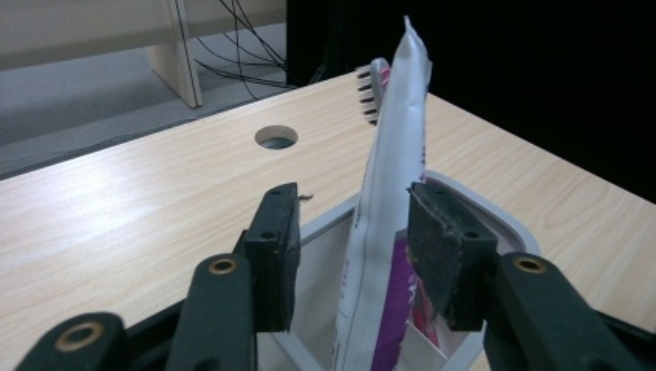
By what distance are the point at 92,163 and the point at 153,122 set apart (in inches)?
52.77

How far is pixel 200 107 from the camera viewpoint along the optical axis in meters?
1.630

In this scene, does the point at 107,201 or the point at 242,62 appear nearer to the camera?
the point at 107,201

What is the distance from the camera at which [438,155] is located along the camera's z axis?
0.384 m

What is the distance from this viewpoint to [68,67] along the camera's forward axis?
1853 millimetres

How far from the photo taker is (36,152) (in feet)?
4.268

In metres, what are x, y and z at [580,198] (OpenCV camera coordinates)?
(0.262, 0.013, 0.346)

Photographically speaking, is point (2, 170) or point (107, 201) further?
point (2, 170)

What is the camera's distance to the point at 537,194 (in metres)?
0.346

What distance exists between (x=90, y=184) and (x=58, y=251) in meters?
0.077

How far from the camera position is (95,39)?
122.2 centimetres

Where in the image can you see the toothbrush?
(373, 85)

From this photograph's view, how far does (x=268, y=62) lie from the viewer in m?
2.001

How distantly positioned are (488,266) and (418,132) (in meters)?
0.042

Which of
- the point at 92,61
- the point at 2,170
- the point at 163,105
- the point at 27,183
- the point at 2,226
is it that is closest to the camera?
the point at 2,226

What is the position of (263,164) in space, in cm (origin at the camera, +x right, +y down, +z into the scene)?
(-6.7, -2.2, 35.2)

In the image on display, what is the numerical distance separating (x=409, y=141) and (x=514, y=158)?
35.5 centimetres

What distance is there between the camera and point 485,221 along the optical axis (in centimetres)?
16.2
